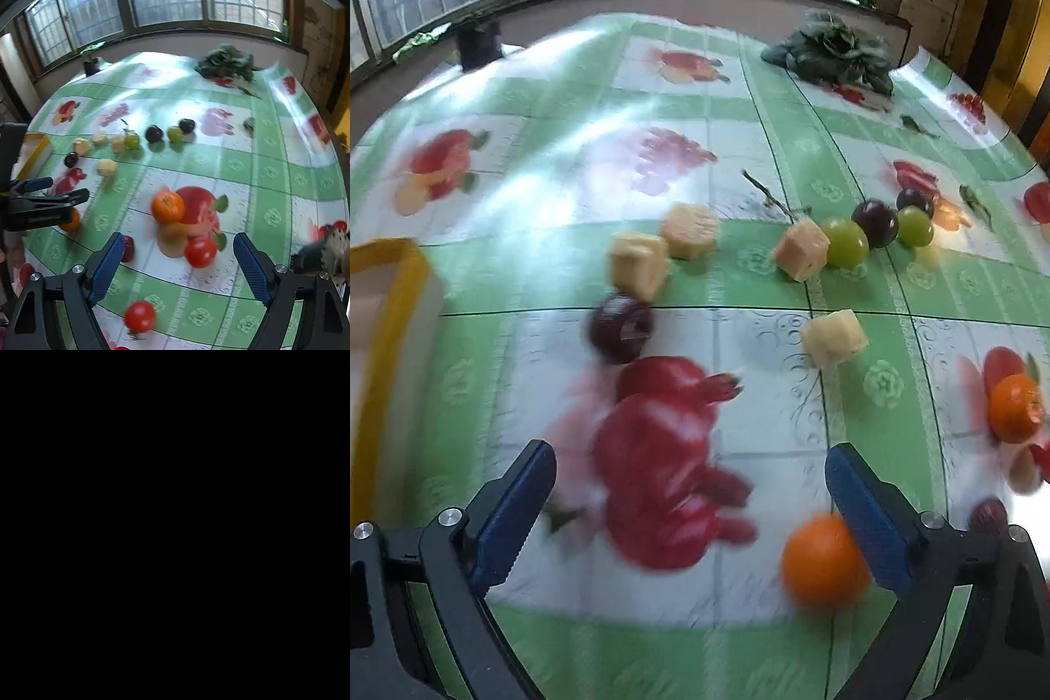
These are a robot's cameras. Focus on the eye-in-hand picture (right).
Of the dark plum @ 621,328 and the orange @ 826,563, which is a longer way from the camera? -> the dark plum
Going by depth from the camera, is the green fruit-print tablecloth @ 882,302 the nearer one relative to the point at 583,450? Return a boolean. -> false
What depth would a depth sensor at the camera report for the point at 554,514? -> about 119 mm
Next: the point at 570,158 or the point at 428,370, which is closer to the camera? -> the point at 428,370
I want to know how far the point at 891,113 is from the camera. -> about 306 mm
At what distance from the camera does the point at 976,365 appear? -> about 163 mm
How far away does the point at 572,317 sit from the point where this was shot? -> about 156 mm
